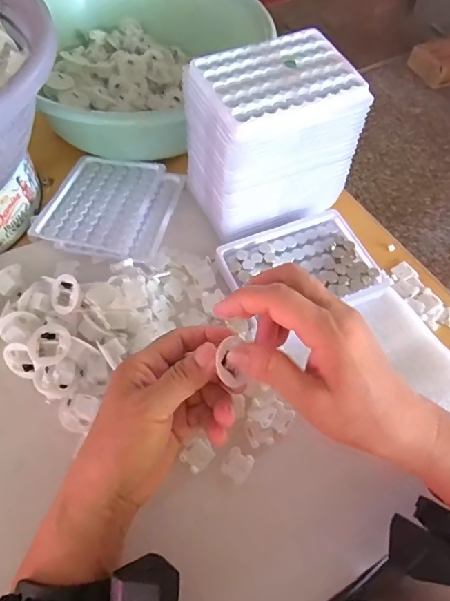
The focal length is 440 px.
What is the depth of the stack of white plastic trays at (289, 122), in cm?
39.7
